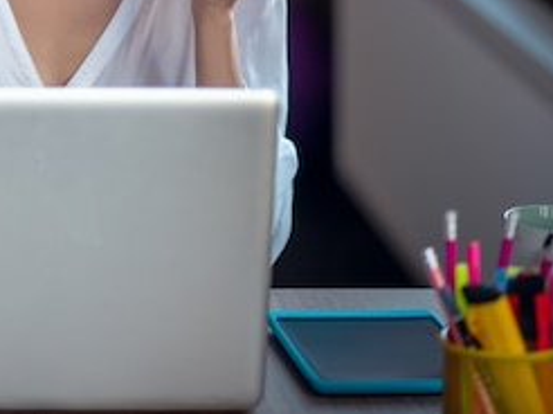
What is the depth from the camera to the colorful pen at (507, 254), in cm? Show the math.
Edges: (514, 209), (498, 289)
Physical span parallel to the image plane ≈ 5.6 cm
Span in the image = √((514 − 498)² + (289 − 209)²) = 82 px
Focal length ≈ 3190 px
Distance from the camera = focal length × physical span ÷ span in the image = 3190 × 5.6 ÷ 82 = 217.9 cm
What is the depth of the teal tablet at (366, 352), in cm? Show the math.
Edges: (270, 332), (442, 331)
Physical span parallel to the image plane ≈ 12.2 cm
Span in the image = √((442 − 270)² + (332 − 331)²) = 172 px
Distance from the camera = focal length × physical span ÷ span in the image = 3190 × 12.2 ÷ 172 = 226.3 cm
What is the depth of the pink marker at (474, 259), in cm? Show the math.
Edges: (473, 240), (475, 284)
Physical span parallel to the image plane ≈ 3.0 cm
Span in the image = √((475 − 473)² + (284 − 240)²) = 44 px
Distance from the camera = focal length × physical span ÷ span in the image = 3190 × 3.0 ÷ 44 = 217.5 cm
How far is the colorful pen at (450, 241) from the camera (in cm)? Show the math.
Edges: (450, 209), (452, 282)
Physical span parallel to the image plane ≈ 4.9 cm
Span in the image = √((452 − 450)² + (282 − 209)²) = 73 px
Distance from the camera = focal length × physical span ÷ span in the image = 3190 × 4.9 ÷ 73 = 214.1 cm
